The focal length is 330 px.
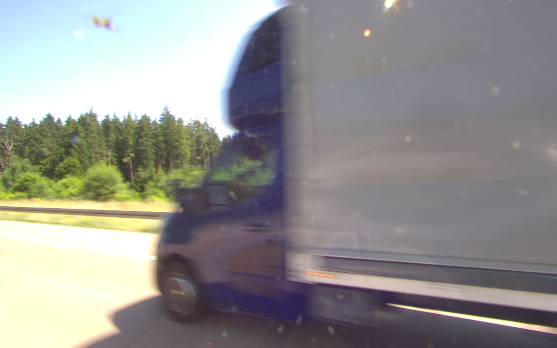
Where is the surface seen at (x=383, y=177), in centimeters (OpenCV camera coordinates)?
(82, 3, 260)

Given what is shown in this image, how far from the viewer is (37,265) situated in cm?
690

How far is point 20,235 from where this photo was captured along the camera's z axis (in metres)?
11.7

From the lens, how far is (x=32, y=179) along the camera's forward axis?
2612 inches

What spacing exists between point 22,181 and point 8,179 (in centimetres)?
1180

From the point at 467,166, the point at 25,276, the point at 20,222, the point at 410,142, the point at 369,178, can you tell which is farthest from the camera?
the point at 20,222

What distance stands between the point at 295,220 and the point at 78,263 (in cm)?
606

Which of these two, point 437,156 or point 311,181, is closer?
point 437,156

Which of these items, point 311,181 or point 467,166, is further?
point 311,181

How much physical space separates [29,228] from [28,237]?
3.70m

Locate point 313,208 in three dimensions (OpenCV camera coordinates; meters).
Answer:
(0.31, 0.29, 2.97)

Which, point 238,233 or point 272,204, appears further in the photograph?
point 238,233

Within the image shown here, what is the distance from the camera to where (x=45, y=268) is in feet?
21.7

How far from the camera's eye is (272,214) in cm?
312

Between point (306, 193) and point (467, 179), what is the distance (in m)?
1.27

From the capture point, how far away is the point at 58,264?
23.0 ft

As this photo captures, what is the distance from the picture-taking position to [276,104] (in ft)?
10.6

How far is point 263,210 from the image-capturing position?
301cm

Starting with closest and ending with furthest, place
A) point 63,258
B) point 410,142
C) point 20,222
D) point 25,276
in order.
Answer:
point 410,142
point 25,276
point 63,258
point 20,222

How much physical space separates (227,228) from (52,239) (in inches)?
387

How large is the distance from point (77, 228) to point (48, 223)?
3490 mm

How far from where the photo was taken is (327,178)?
4.46 m

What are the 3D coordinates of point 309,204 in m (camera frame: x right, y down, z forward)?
(0.28, 0.27, 3.03)
